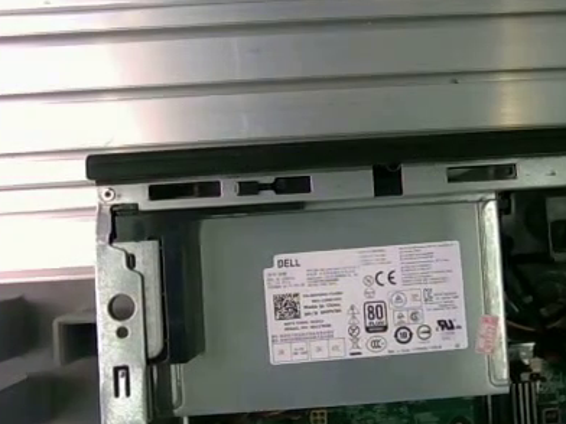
Moving at the same steady speed straight from the camera, which could the gripper reach last, the grey boxy metal power supply or the table slats?
A) the grey boxy metal power supply
B) the table slats
=> B) the table slats
In a depth map coloured red for near and blue for far, would the grey boxy metal power supply be redder than the table slats?
A) no
B) yes
=> B) yes
